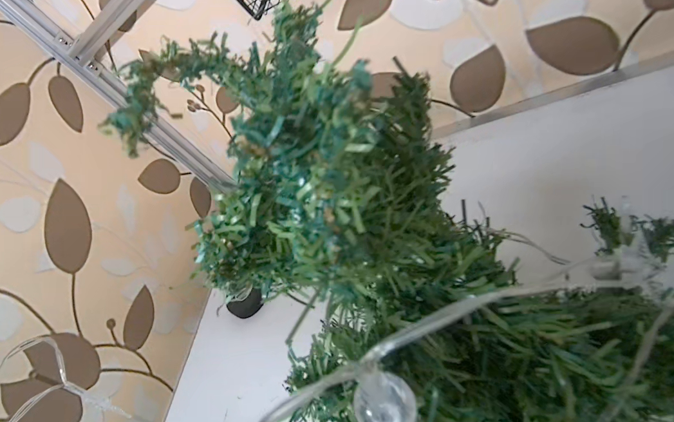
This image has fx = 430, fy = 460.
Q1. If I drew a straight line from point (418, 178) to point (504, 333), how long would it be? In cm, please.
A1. 7.1 cm

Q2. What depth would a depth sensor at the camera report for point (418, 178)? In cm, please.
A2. 19.1 cm

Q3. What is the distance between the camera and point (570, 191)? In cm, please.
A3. 52.1 cm

